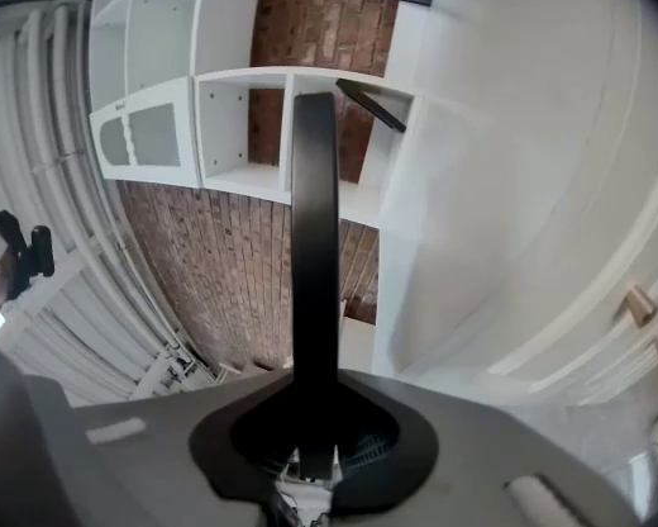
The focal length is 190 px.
Any idea how far the point at [252, 311] is from the point at [473, 148] in meters?
=> 1.44 metres
How far does the point at [167, 303] sit from the point at [247, 322] in meters?
=> 1.15 metres
Need to know if the point at [167, 303] is further from the camera than the point at [411, 146].
=> Yes
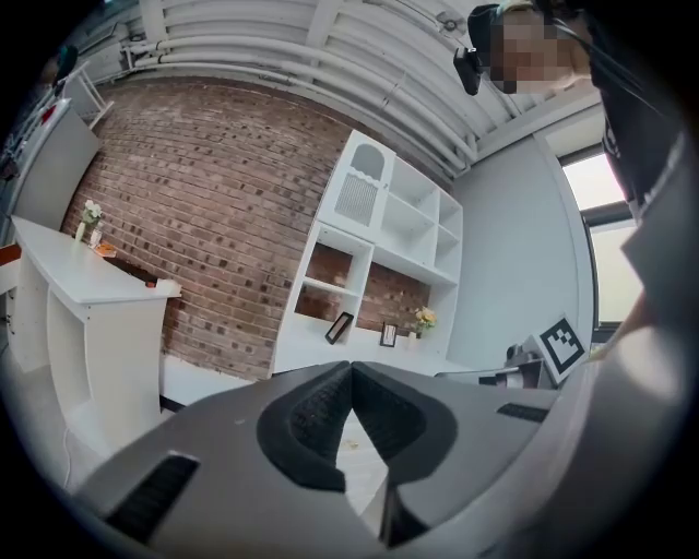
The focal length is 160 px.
Any idea how far the point at [449, 253] is from the point at [257, 239] in meters?
=> 1.27 metres
How far does the point at [371, 294] sit from the point at [239, 353] in meters?
=> 0.87 metres
Need to know if the point at [249, 337] is further from the camera than the point at [371, 294].
=> No
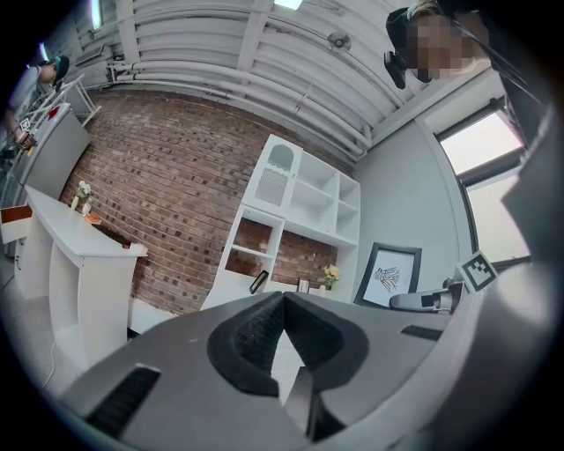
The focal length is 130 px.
Any idea how far the point at [204, 210] is from the point at [311, 128] in meters?
=> 1.49 metres
How far does the point at [336, 266] sit from the point at [364, 172] in meters?
=> 1.37 metres
Need to know if the point at [306, 253] is further from the camera than the point at [311, 128].
=> No
